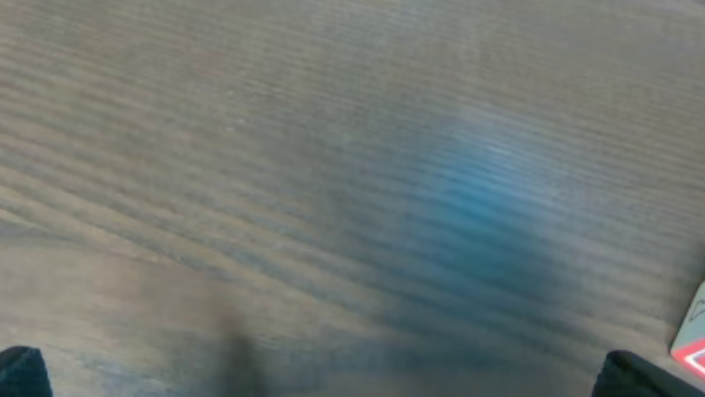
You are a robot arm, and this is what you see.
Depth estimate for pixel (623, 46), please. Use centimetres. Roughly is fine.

26 centimetres.

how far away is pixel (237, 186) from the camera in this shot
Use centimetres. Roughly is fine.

21 centimetres.

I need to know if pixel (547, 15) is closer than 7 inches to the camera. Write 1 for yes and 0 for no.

0

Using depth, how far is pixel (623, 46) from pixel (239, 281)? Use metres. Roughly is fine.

0.19 metres.

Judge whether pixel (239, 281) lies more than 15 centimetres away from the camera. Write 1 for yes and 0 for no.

1

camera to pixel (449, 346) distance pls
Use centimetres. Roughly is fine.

19 centimetres.

